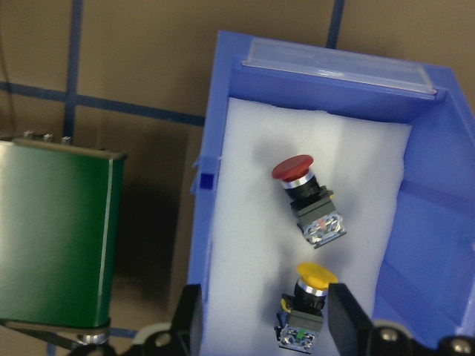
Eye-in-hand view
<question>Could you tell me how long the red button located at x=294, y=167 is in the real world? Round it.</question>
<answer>around 4cm</answer>
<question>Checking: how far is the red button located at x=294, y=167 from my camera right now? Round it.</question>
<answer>around 29cm</answer>
